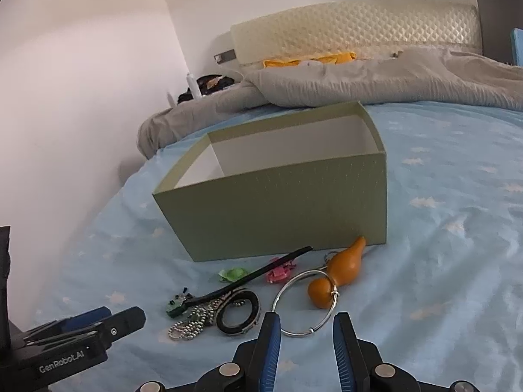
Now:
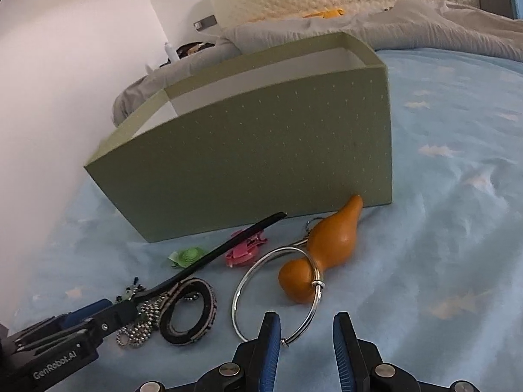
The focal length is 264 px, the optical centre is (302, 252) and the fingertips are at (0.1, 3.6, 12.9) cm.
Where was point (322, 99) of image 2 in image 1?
[342, 173]
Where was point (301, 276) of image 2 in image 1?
[324, 288]
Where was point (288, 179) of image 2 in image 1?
[315, 223]
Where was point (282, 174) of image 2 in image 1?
[311, 220]
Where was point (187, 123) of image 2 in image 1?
[237, 180]
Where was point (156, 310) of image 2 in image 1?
[210, 311]
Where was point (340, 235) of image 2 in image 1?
[350, 263]
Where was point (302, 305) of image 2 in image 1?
[323, 309]
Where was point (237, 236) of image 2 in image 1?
[275, 261]
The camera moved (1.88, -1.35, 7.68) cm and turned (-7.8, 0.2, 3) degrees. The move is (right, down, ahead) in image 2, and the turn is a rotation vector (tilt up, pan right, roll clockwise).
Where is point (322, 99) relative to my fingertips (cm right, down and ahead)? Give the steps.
Match in image 1: (342, 173)
Lens distortion: too large to triangulate
Depth ≈ 12.9 cm
Right of the camera ≈ 1.1 cm
Down from the camera ≈ -8.5 cm
From the fingertips = (right, down, depth) - fingertips = (1.1, -8.5, 12.9) - (0.1, 3.6, 12.9) = (1.0, -12.1, 0.0) cm
Would closing now pinch that exact spot? no
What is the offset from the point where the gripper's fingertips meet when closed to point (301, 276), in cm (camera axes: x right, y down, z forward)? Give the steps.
Match in image 1: (324, 288)
Lens distortion: small
Without the rotation = (324, 288) rotated by (7.8, -0.2, -3) degrees = (324, 251)
Disparity in y = 251 - 276 = -25 px
Pixels from centre = 251 - 252 = -1 px
Depth = (focal length * move down - pixels from centre * move ahead) / disparity = (264 * (-1.35) - (-1) * 7.68) / (-25) = (-356.4 - (-7.68)) / (-25) = -348.72 / (-25) = 13.9 cm
Right of the camera = (x - centre x) * depth / focal length = (301 - 302) * 13.9 / 264 = -0.1 cm
Down from the camera = (y - centre y) * depth / focal length = (276 - 252) * 13.9 / 264 = 1.3 cm
From the fingertips = (right, down, depth) - fingertips = (-0.1, 1.3, 13.9) - (0.1, 3.6, 12.9) = (-0.2, -2.3, 1.0) cm
Would closing now pinch that exact spot? no
